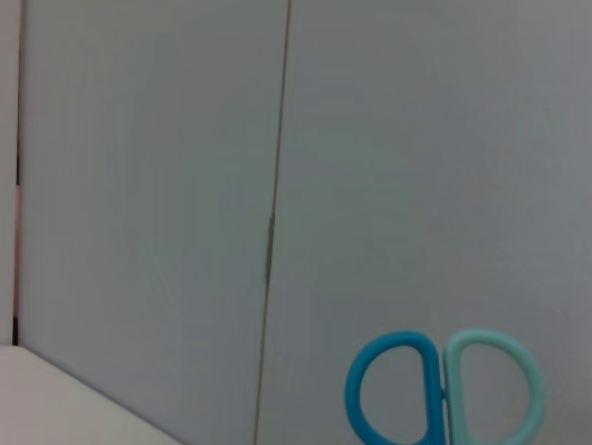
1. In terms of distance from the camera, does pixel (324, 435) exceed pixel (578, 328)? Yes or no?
yes
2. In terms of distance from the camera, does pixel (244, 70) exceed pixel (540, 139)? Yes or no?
yes
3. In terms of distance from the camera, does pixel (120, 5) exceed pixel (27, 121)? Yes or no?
no
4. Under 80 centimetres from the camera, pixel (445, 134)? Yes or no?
yes
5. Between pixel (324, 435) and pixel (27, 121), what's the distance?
about 48.4 centimetres
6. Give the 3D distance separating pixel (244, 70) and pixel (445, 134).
about 17.4 centimetres
